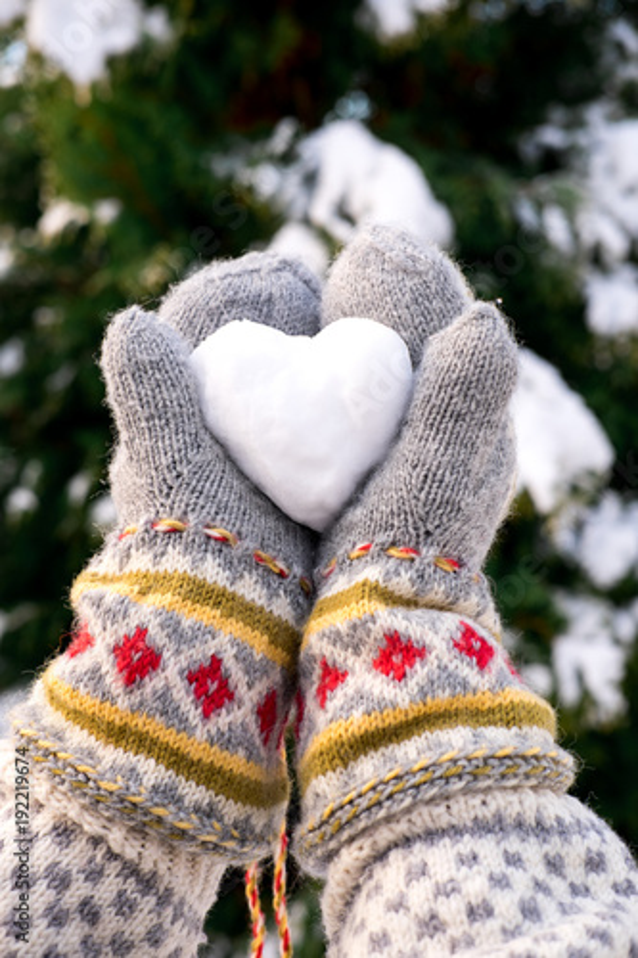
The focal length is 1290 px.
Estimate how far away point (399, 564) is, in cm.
51.0
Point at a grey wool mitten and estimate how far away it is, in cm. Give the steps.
Location: (418, 577)
Endpoints: (407, 807), (435, 250)
Size in the image = √((435 − 407)² + (807 − 250)²) = 558 px
Physical size ≈ 22.0 cm
Depth = focal length × physical size / size in the image = 1290 × 22.0 / 558 = 50.9 cm
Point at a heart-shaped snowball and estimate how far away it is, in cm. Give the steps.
Location: (305, 407)
Endpoints: (198, 386), (397, 426)
Size in the image = √((397 − 198)² + (426 − 386)²) = 203 px
Physical size ≈ 8.5 cm
Depth = focal length × physical size / size in the image = 1290 × 8.5 / 203 = 54.0 cm
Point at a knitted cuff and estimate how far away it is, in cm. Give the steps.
Location: (175, 688)
Endpoints: (171, 834), (182, 524)
Size in the image = √((182 − 171)² + (834 − 524)²) = 310 px
Physical size ≈ 11.8 cm
Depth = focal length × physical size / size in the image = 1290 × 11.8 / 310 = 49.1 cm
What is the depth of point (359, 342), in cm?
54.5
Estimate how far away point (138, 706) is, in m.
0.477
